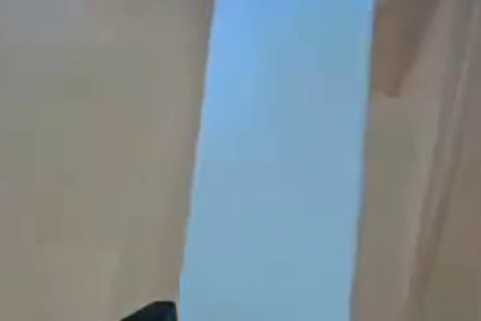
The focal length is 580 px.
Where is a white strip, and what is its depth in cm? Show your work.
Pixel: (275, 198)
Edges: (202, 120), (363, 133)
Size in the image = √((363 - 202)² + (133 - 120)²) = 162 px
True size ≈ 5.2 cm
Depth = focal length · true size / size in the image = 580 · 5.2 / 162 = 18.6 cm
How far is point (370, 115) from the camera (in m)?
0.19
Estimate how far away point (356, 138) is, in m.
0.18
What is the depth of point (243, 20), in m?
0.19
